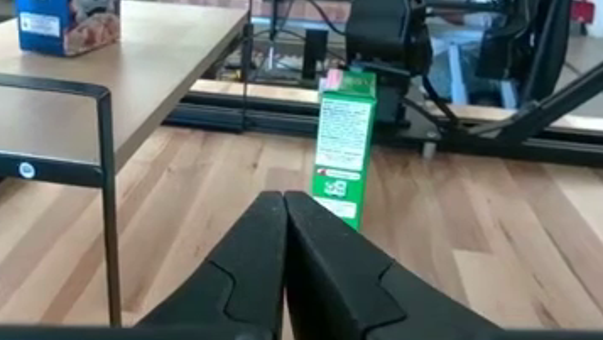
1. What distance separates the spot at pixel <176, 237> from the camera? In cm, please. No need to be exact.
Maybe 45 cm.
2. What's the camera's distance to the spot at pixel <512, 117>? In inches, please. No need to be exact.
Depth: 26 in.
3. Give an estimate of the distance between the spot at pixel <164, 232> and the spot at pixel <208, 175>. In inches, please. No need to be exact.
Estimated: 4 in.
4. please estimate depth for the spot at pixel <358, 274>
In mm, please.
Roughly 73 mm.
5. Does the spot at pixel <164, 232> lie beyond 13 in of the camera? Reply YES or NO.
YES
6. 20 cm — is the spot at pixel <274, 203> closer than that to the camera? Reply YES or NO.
YES
